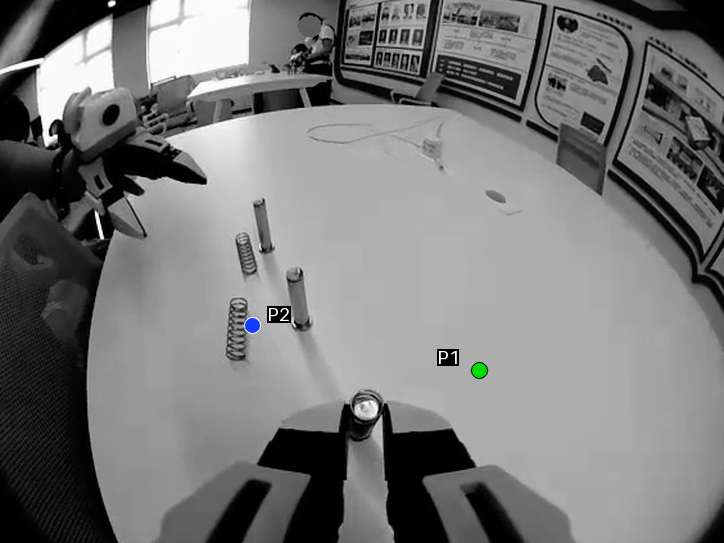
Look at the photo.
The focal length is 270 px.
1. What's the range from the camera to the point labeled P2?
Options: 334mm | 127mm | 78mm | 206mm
206mm
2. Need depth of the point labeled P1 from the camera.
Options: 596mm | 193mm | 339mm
193mm
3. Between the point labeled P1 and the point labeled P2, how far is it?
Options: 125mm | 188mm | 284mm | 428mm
188mm
